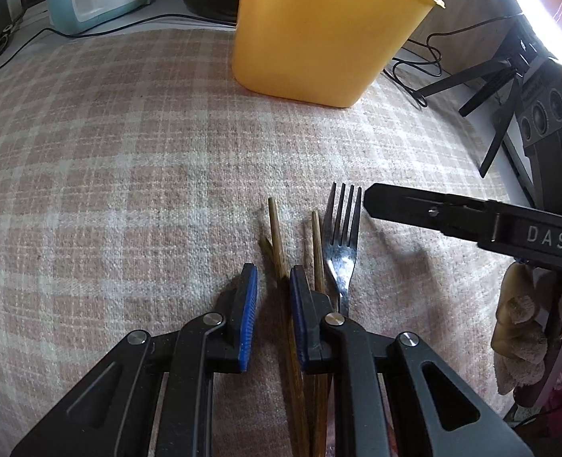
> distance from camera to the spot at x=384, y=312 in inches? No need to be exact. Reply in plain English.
The camera's distance to the spot at x=384, y=312 comes out to 6 in.
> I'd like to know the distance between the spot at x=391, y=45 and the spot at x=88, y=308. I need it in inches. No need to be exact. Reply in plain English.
The segment joining the spot at x=391, y=45 and the spot at x=88, y=308 has a length of 10 in.
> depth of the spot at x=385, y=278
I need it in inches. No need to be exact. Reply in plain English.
From the viewpoint of this photo, the spot at x=385, y=278 is 6 in away.
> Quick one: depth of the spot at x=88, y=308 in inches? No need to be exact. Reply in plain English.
The spot at x=88, y=308 has a depth from the camera of 4 in.
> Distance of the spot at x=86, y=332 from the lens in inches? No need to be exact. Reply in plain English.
Relative to the camera, the spot at x=86, y=332 sits at a depth of 4 in.
